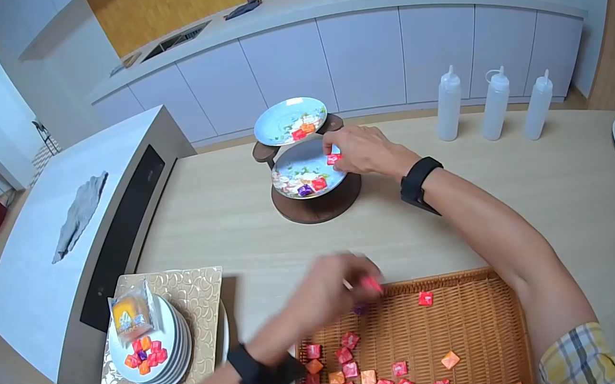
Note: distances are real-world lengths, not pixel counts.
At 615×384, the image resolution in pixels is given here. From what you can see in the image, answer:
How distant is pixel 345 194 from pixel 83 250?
0.590m

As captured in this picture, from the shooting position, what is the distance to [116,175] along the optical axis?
627 mm

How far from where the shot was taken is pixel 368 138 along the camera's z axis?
0.409 metres

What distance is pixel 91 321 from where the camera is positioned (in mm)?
438

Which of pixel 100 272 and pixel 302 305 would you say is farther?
pixel 100 272

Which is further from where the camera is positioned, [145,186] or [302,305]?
[145,186]

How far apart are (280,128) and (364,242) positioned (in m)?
0.274

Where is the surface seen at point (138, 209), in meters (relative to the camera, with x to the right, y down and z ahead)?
(-0.430, 0.042, 0.658)

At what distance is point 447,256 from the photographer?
0.462 m

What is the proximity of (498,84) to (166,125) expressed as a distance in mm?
876

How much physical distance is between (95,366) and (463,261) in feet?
2.455

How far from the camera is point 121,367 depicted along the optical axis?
0.385m

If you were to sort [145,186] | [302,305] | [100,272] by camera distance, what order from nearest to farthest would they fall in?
[302,305] < [100,272] < [145,186]

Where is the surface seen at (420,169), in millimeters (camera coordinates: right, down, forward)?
(138, -28, 340)

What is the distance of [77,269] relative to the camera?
46.6 cm

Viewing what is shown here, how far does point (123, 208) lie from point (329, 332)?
1.774 ft

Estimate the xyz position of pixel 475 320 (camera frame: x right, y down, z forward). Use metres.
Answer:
(0.262, 0.198, 0.371)

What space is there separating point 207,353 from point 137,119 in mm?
674

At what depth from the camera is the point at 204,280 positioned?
19.86 inches

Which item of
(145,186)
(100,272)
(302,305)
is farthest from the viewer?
(145,186)

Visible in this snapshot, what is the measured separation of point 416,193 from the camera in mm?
344

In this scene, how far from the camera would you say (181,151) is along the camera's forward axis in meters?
0.876
